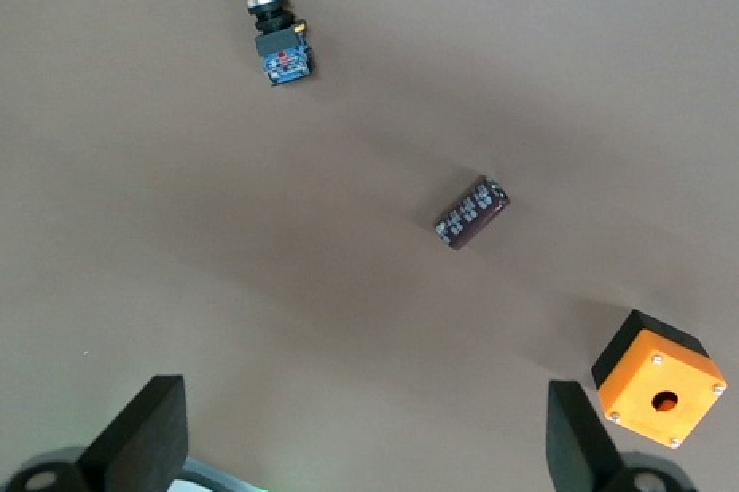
Query: Moving 20cm along the pointing direction, do the gripper's fingertips overshoot the orange box at <660, 379>? True or false?
Result: false
Query: Is the orange-yellow-capped button at <274, 34> located at a straight-line distance of at most 60cm from the gripper's fingertips? True or false?
Result: true
Query: jaws left of the orange box at <660, 379>? True or false?
Result: true
Query: For reaching the orange box at <660, 379>, does the orange-yellow-capped button at <274, 34> go up or down in the picture?
Result: down
